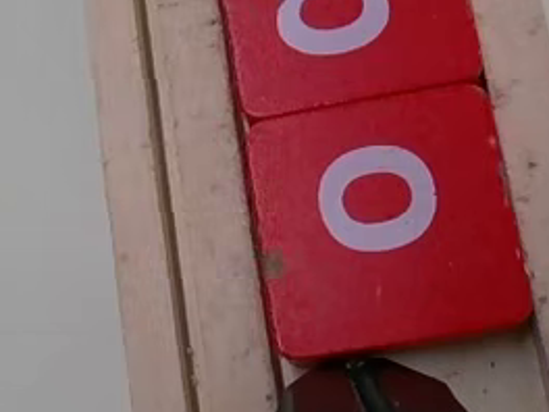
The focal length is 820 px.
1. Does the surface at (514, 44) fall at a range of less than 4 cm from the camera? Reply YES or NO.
NO.
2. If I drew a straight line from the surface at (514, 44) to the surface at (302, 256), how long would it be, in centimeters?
4.2 cm.
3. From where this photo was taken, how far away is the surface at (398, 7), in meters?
0.107 m.
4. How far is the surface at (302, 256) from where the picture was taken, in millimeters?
98 mm.
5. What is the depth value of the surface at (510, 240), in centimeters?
9.7 cm.
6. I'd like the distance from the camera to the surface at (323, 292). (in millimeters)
97 mm.
